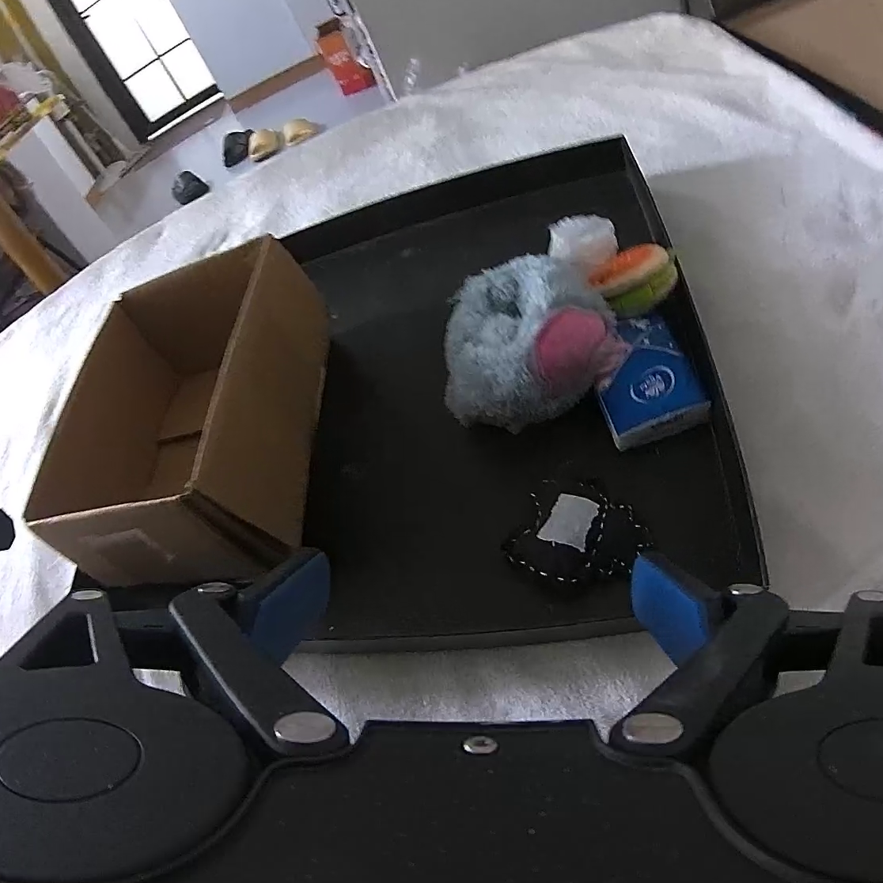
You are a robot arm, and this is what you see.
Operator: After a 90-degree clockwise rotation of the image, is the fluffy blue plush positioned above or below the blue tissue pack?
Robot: Above
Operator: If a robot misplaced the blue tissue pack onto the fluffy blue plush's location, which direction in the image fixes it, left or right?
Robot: Right
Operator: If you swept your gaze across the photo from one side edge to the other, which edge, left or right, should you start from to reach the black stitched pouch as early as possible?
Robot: Right
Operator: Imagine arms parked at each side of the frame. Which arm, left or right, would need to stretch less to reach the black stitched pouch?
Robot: Right
